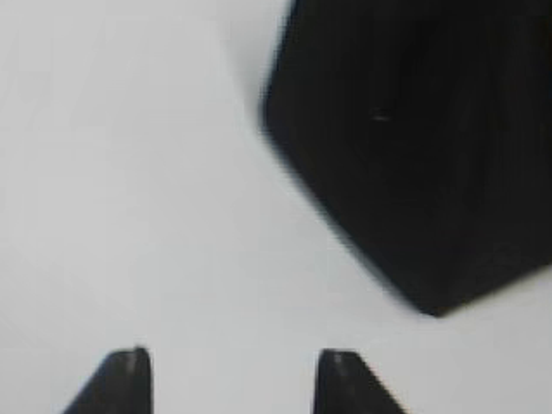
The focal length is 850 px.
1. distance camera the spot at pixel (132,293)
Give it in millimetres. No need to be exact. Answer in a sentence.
The spot at pixel (132,293) sits about 364 mm away.
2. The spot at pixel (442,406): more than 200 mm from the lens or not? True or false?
True.
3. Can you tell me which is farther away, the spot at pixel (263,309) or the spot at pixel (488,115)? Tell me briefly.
The spot at pixel (263,309).
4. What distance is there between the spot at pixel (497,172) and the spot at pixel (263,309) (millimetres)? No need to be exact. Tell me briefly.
Roughly 112 mm.
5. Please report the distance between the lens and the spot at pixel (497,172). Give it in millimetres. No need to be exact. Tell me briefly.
Estimated at 321 mm.
